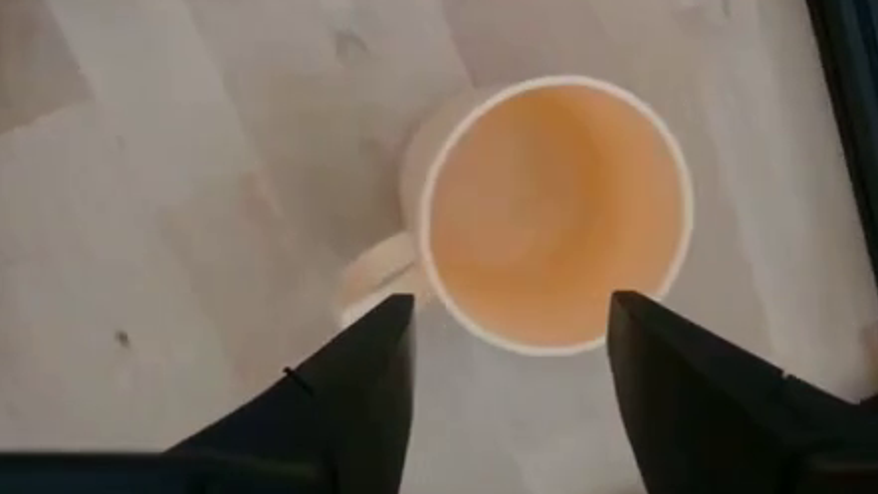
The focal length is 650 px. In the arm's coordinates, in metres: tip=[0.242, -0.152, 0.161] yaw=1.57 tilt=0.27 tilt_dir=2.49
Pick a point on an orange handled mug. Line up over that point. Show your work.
Orange handled mug: at (556, 216)
Where the gripper would land: (441, 234)
Error right in the image ~ 0.063 m
Error up in the image ~ -0.009 m, after correcting for the viewing angle (in raw pixels, the point is above the landing spot)
Image right, in the arm's axes = (cos(yaw), sin(yaw)) = (cos(1.57), sin(1.57)) = (0.001, 1.000)
Image up, in the arm's axes = (-sin(yaw), cos(yaw)) = (-1.000, 0.001)
Move = error right * image right + error up * image up = 0.063 * (0.001, 1.000) + (-0.009) * (-1.000, 0.001) = (0.009, 0.063) m
Target = tip + move = (0.242, -0.152) + (0.009, 0.063) = (0.251, -0.089) m
Distance to move = sqrt(0.009**2 + 0.063**2) = 0.064 m
Lined up already (within 0.02 m)? 0.064 >= 0.02, so no
